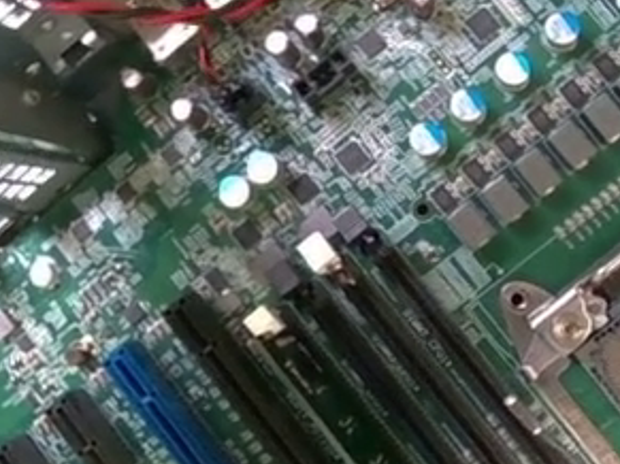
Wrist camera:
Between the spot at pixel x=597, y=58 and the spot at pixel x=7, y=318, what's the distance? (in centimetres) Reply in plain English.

16.7 cm

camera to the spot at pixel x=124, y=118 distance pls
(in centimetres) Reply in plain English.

22.6 cm, roughly.

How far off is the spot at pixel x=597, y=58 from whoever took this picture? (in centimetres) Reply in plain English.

Around 20.2 cm.

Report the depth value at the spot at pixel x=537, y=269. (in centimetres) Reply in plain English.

It's roughly 20.5 cm from the lens.

